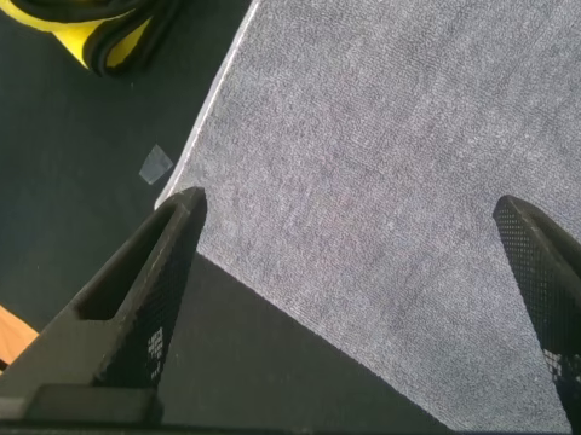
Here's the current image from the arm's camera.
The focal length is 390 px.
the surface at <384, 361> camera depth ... 24cm
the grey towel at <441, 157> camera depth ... 21cm
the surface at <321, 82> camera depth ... 23cm
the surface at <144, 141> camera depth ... 30cm
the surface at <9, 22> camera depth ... 33cm
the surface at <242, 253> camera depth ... 27cm
